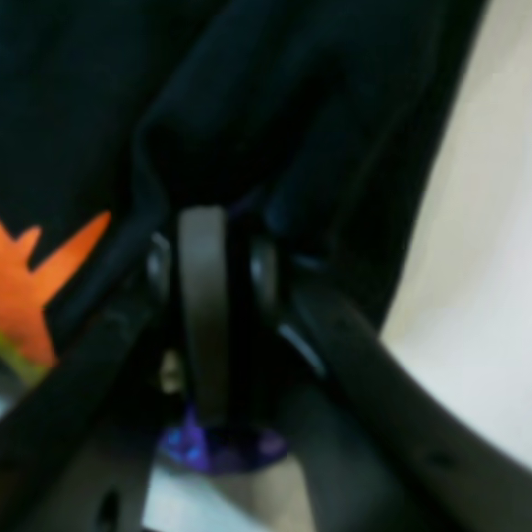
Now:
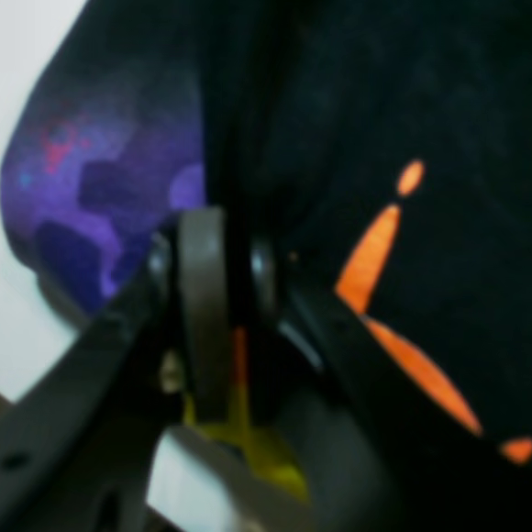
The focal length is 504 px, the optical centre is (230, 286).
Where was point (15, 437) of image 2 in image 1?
on the gripper
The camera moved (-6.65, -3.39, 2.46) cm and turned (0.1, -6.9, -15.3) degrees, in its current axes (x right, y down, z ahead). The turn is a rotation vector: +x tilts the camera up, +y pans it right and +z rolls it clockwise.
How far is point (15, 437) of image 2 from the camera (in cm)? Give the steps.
Match in image 1: it moves with the camera, so can't triangulate
Depth by eye ≈ 6.1 cm
